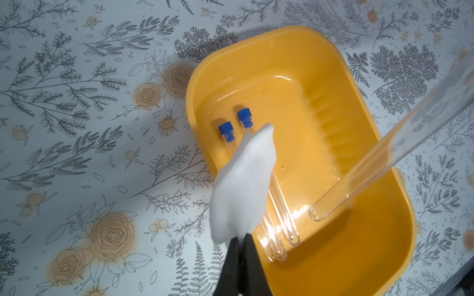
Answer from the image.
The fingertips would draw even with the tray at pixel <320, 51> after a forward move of 13.3 cm.
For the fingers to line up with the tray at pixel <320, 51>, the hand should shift 8.4 cm to the right.
